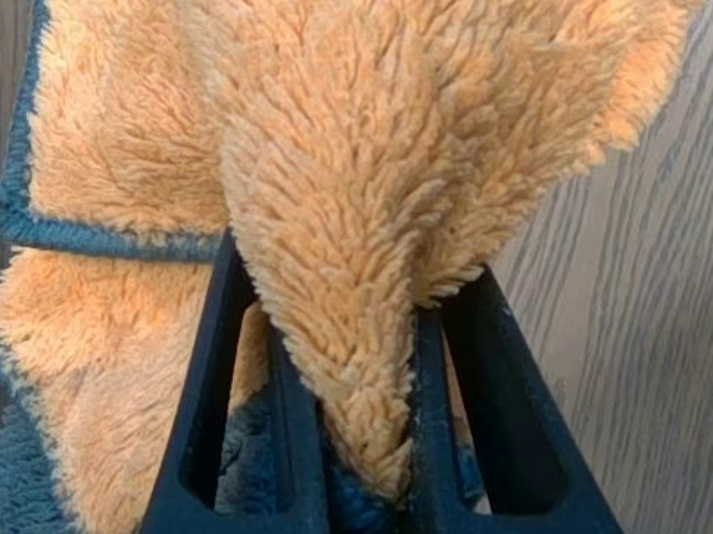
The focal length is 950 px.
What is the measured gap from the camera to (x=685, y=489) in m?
0.540

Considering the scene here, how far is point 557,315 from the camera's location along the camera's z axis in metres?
0.487

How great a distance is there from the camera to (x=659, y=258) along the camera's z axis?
47.6cm

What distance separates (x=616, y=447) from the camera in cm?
52.4

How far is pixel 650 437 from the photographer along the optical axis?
522 millimetres
